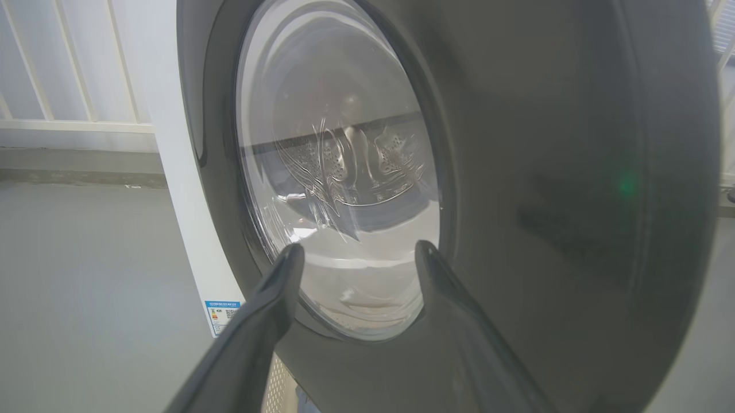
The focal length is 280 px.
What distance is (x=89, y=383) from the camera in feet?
1.60

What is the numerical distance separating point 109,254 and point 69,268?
0.09 metres

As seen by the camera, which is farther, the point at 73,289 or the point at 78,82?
the point at 78,82

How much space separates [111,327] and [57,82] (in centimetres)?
95.6

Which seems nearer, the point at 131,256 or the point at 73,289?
the point at 73,289

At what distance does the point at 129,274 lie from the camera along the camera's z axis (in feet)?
2.39

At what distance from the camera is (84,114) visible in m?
1.01

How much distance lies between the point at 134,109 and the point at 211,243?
0.94 m

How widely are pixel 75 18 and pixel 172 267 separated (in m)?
0.89

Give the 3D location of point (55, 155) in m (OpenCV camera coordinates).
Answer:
(-1.322, -0.198, 1.145)

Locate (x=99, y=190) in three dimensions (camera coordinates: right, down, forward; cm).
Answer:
(-104.6, -4.4, 107.5)

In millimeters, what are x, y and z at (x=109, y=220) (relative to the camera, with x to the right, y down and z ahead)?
(-856, 64, 919)

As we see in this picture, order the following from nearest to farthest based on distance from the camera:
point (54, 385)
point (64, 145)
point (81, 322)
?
point (54, 385)
point (81, 322)
point (64, 145)

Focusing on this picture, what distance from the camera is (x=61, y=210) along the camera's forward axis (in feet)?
3.06

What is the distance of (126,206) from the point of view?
1003mm

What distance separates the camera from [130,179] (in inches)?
44.00

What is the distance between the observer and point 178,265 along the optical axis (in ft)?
2.54

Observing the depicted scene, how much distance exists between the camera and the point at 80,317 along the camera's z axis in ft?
1.97

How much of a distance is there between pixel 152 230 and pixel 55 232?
28.3 cm

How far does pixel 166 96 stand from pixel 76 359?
22.24 inches

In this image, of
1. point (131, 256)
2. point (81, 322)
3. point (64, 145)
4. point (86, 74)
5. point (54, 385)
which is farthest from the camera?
point (64, 145)

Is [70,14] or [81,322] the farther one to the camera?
[70,14]

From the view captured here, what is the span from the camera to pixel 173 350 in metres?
0.56
